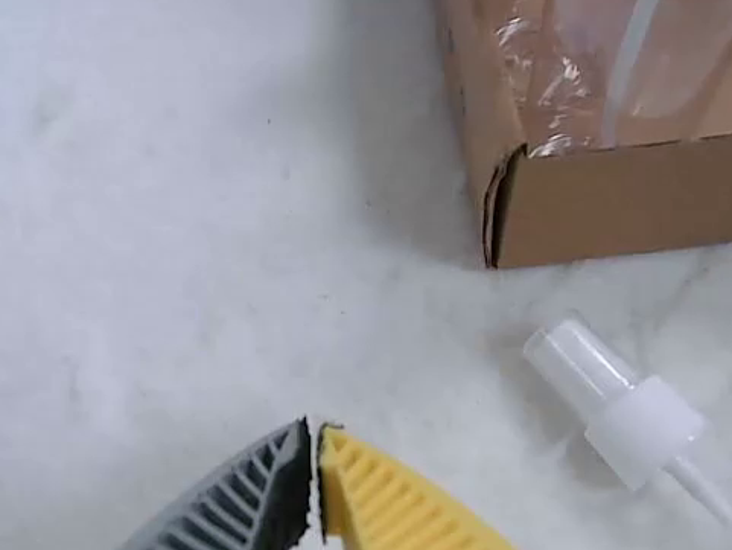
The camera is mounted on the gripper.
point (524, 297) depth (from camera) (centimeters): 19
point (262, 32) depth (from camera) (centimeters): 25
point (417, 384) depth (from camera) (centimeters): 18
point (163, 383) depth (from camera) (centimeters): 18
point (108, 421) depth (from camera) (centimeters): 18
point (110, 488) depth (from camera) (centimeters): 17
